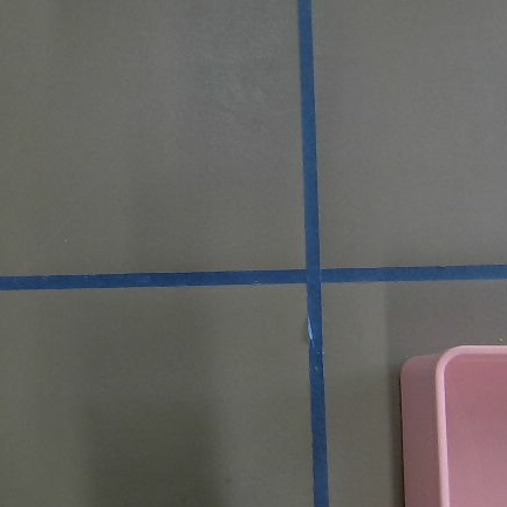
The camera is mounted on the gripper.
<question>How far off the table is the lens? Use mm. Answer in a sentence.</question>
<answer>The lens's height over the table is 383 millimeters.</answer>
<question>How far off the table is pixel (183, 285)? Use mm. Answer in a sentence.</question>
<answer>Relative to the table, the height of pixel (183, 285) is 0 millimeters.</answer>
